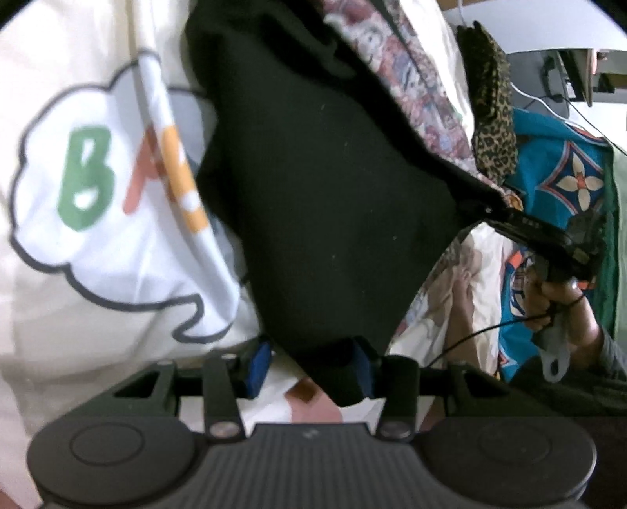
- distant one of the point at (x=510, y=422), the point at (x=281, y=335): The point at (x=281, y=335).
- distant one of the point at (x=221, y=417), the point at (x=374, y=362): The point at (x=374, y=362).
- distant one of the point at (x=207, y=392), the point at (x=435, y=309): The point at (x=435, y=309).
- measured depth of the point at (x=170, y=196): 12.4 centimetres.
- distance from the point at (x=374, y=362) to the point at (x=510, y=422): 6.0 centimetres.
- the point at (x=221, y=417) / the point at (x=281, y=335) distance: 9.7 centimetres.
